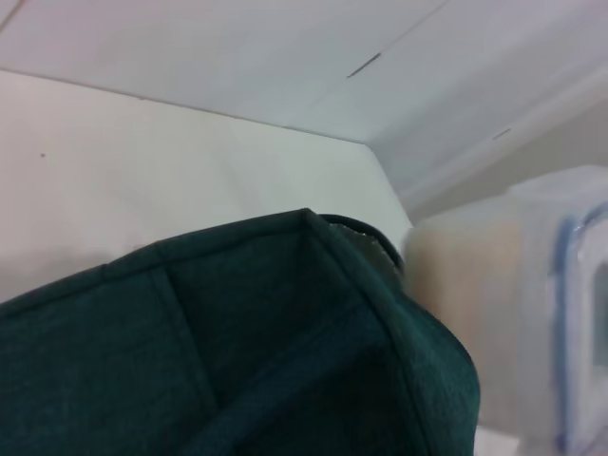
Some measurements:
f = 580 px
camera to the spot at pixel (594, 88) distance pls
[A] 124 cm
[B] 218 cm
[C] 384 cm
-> A
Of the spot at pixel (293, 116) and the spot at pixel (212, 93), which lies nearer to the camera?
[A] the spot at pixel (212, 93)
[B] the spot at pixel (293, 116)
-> A
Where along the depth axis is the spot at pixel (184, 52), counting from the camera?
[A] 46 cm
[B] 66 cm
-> A
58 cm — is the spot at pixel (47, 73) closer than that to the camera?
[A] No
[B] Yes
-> B
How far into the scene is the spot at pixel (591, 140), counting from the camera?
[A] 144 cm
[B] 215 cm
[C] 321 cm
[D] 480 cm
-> A
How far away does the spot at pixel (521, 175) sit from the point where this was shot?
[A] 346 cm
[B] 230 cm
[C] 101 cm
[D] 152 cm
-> D
